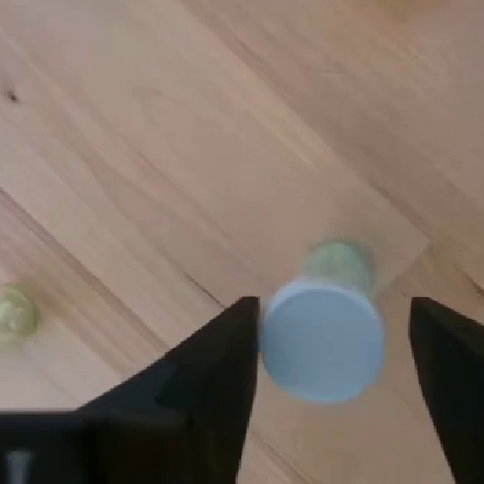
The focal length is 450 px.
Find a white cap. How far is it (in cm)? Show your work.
Location: (321, 325)
Edge pixels: (263, 331), (382, 354)
Size in the image = sqrt((382 - 263)^2 + (354 - 331)^2) = 121 px
True size ≈ 2.5 cm
Depth = focal length * true size / size in the image = 450 * 2.5 / 121 = 9.3 cm
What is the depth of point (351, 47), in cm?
14.1
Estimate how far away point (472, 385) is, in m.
0.08
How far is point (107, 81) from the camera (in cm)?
15.3
